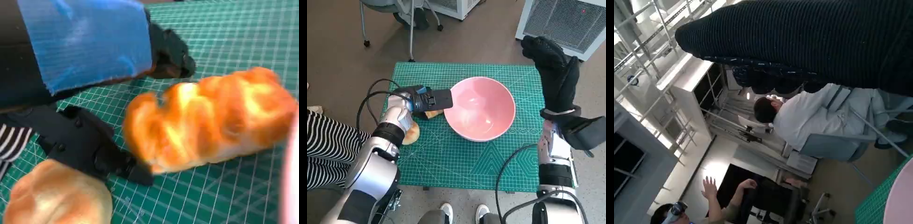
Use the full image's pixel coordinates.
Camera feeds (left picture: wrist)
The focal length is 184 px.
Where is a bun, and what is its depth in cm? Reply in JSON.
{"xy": [56, 196], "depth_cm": 11.4}
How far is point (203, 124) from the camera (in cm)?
10.5
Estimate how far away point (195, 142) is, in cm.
10.8
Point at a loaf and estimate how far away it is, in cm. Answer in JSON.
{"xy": [210, 119], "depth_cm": 10.4}
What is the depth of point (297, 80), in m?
0.149
